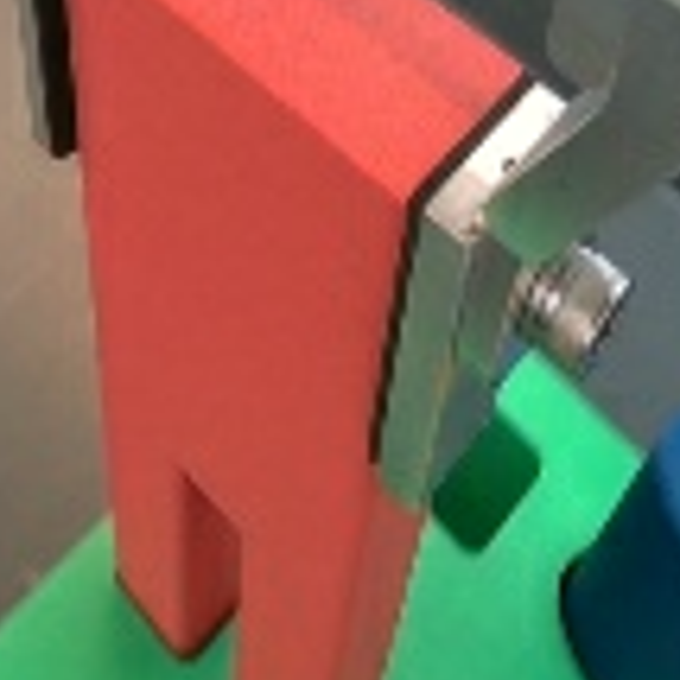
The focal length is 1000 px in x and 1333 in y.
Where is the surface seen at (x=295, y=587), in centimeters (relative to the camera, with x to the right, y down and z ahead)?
(-0.8, 3.1, 16.6)

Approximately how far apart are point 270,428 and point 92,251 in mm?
41

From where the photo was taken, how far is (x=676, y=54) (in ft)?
0.299

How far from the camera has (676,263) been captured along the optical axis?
0.392 meters

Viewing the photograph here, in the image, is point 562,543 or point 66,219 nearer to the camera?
point 562,543

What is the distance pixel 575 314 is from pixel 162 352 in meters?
0.075

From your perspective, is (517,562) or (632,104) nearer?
(632,104)

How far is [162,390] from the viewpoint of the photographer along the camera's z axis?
16.8 centimetres

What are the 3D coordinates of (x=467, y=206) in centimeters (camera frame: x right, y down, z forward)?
(1.3, -1.1, 11.1)

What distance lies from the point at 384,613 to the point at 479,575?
0.078 meters

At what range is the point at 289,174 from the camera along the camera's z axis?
4.77 inches

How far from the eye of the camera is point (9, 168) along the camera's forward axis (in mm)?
353

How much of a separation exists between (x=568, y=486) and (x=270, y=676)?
11.2 cm

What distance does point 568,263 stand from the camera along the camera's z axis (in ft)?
0.365

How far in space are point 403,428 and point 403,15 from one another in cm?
3.9

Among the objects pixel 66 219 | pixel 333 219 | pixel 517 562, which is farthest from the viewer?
pixel 66 219

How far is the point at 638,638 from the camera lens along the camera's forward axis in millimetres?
227

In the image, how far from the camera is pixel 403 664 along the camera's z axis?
0.237 meters

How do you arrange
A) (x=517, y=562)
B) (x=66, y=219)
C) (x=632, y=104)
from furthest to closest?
(x=66, y=219) > (x=517, y=562) > (x=632, y=104)

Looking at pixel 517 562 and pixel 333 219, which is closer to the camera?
pixel 333 219

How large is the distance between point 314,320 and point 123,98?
0.120 ft

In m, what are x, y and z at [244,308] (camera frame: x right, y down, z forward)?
(-0.014, -0.003, 0.140)

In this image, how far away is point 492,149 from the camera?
117 mm
